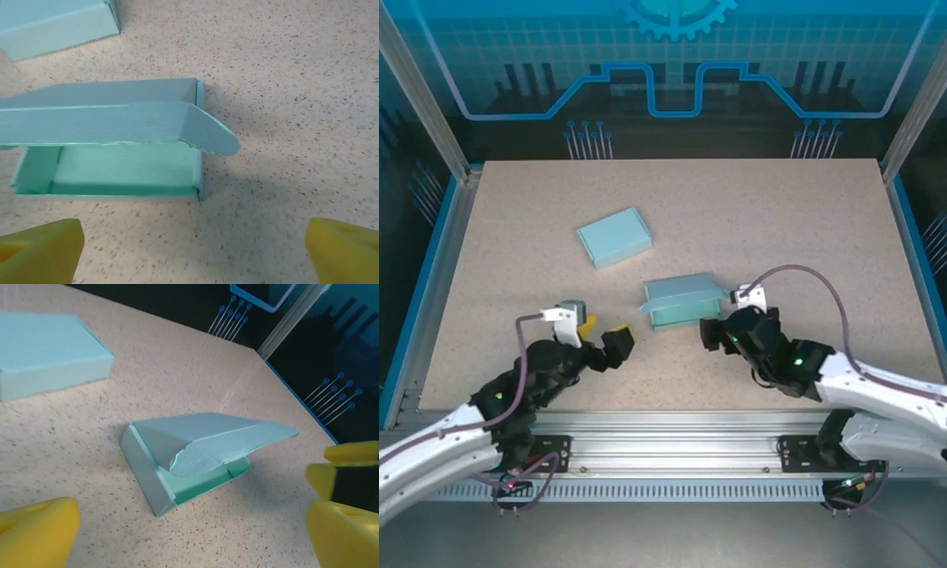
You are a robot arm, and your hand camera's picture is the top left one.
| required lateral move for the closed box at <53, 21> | left |
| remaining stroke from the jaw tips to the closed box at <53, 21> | 10 inches |
